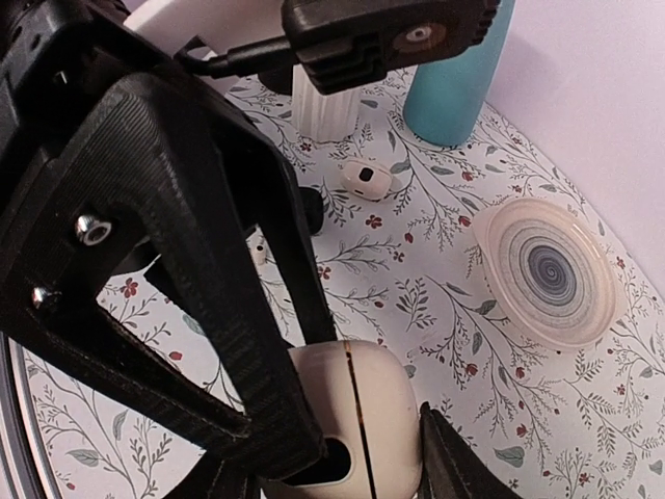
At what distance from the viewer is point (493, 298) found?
32.8cm

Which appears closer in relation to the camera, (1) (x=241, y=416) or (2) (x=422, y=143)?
(1) (x=241, y=416)

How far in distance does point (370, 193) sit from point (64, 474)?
0.396 metres

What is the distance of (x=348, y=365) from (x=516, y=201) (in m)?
0.373

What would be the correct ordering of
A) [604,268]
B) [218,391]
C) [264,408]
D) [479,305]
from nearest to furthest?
[264,408], [218,391], [479,305], [604,268]

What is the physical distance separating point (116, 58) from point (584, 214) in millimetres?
534

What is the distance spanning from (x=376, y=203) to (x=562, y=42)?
0.354 m

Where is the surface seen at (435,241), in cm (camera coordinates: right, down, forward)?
(10.5, -0.6, 35.5)

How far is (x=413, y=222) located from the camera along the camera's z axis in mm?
365

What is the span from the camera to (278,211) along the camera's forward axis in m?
0.112

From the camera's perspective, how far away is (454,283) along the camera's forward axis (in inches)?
13.07

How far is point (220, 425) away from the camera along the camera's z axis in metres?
0.063

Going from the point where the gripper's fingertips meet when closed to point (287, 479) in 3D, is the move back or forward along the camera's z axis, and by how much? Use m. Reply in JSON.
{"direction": "back", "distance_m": 0.019}

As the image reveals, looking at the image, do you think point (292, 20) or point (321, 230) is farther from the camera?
point (321, 230)

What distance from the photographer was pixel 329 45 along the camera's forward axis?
7.4 centimetres

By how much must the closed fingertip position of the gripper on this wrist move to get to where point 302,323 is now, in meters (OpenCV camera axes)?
(-0.011, -0.027, 0.020)

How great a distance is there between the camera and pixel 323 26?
2.66 inches

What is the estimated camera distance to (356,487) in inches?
2.85

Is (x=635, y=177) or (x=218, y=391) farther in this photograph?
(x=635, y=177)

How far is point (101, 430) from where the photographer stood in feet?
0.721

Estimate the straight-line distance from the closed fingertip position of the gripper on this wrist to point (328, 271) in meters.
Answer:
0.233

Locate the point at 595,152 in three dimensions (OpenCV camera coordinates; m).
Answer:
(0.365, -0.132, 0.388)

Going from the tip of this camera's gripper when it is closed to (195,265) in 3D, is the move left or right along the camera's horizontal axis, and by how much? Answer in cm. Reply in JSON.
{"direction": "left", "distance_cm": 2.3}

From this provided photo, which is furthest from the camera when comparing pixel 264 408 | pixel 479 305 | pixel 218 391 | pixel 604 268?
pixel 604 268

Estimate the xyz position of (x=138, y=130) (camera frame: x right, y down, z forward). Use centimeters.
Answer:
(-3.0, -1.8, 4.6)

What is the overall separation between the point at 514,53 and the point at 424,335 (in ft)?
1.436

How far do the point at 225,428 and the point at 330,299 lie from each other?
0.248 metres
